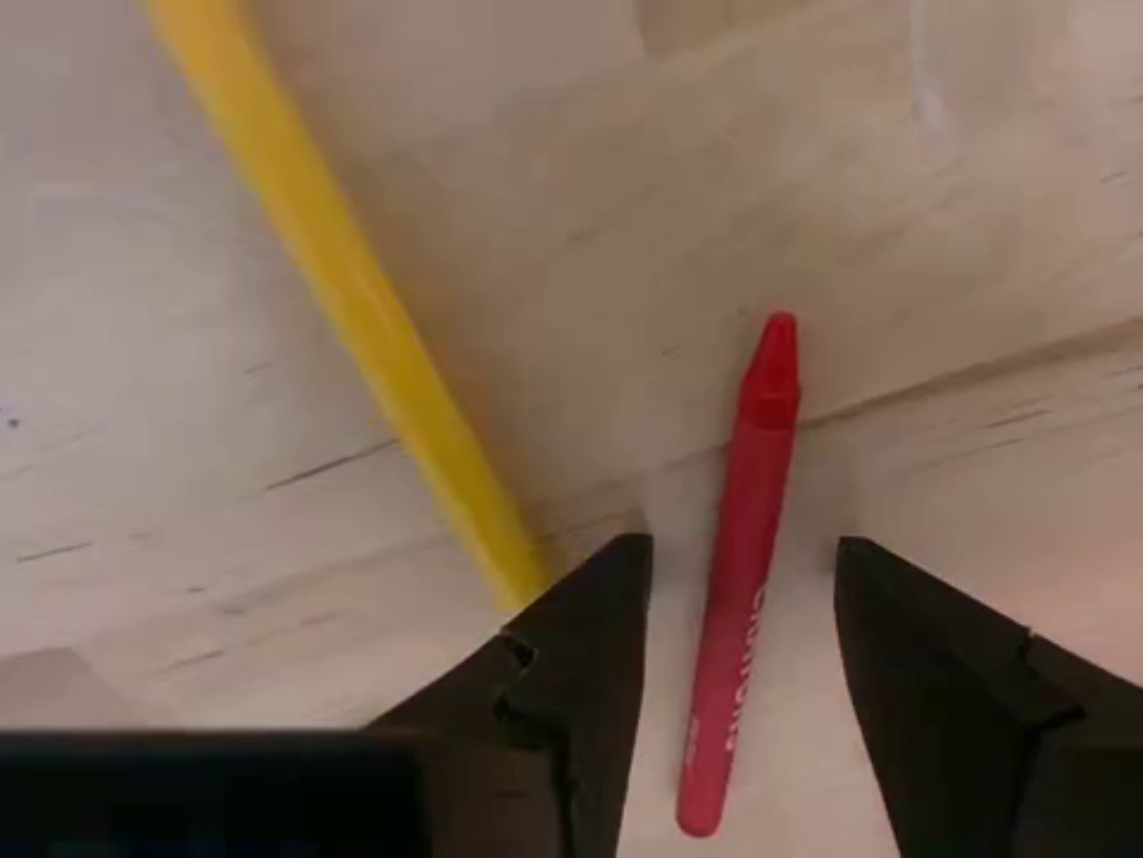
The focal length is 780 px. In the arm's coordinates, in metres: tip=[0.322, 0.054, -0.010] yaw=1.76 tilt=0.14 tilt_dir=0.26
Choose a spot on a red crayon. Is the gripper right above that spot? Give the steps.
Red crayon: pixel (767, 389)
Spot straight below the gripper: (748, 568)
Offset right in the picture ≈ 0.000 m
Offset up in the picture ≈ 0.028 m
Picture right, in the arm's axes = (cos(yaw), sin(yaw)) = (cos(1.76), sin(1.76)) = (-0.188, 0.982)
Picture up, in the arm's axes = (-sin(yaw), cos(yaw)) = (-0.982, -0.188)
Move = offset right · picture right + offset up · picture up = 0.000 · (-0.188, 0.982) + 0.028 · (-0.982, -0.188) = (-0.027, -0.005) m
Target = tip + move = (0.322, 0.054) + (-0.027, -0.005) = (0.295, 0.049) m
Length of the move = √((-0.027)² + (-0.005)²) = 0.027 m
Lined up (within 0.02 m)? 0.027 ≥ 0.02, so no
